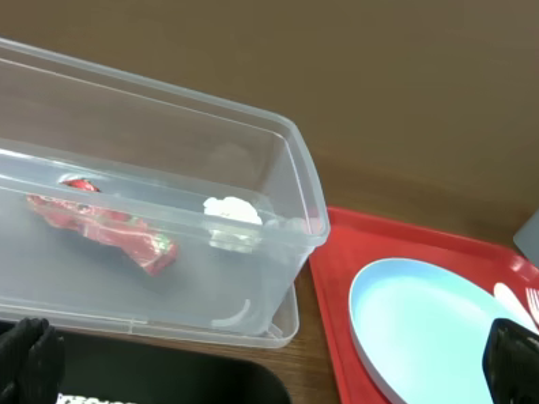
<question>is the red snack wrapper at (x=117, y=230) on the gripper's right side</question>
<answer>Nope.</answer>
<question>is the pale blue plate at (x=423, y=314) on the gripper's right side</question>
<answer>Yep.</answer>
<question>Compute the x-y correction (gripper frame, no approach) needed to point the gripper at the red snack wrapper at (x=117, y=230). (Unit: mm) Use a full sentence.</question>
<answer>Aligning the claw with the red snack wrapper at (x=117, y=230) in the tool frame takes 84 millimeters to the left and 53 millimeters down.</answer>
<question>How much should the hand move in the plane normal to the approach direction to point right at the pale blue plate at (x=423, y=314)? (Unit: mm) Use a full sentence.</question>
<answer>The in-plane displacement from the gripper axis to the pale blue plate at (x=423, y=314) amounts to 132 millimeters to the right and 201 millimeters down.</answer>
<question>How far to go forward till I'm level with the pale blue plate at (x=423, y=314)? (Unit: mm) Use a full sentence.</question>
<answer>Measured along the approach axis, the fingertips are short of the pale blue plate at (x=423, y=314) by 229 millimeters.</answer>
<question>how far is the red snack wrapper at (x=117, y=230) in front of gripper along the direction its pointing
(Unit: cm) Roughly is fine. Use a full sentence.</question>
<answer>The axial distance from the jaws to the red snack wrapper at (x=117, y=230) is 13 centimeters.</answer>
